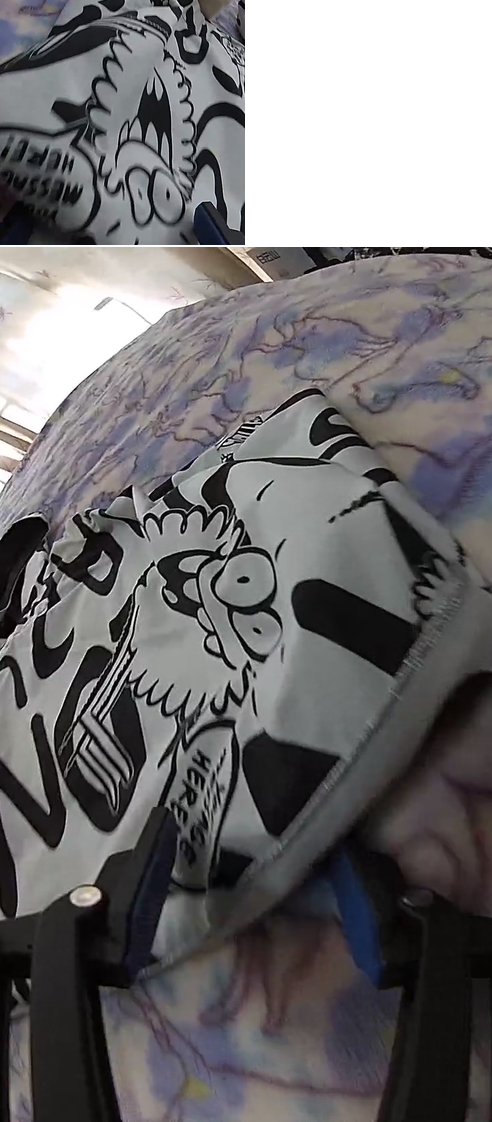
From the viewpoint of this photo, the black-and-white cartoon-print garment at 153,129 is 14.2 cm away.
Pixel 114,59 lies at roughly 12.2 cm from the camera.
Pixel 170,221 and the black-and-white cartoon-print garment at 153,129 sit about 5.3 cm from each other.
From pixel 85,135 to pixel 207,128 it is 10.7 cm.
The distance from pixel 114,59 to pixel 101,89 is 1.9 cm.
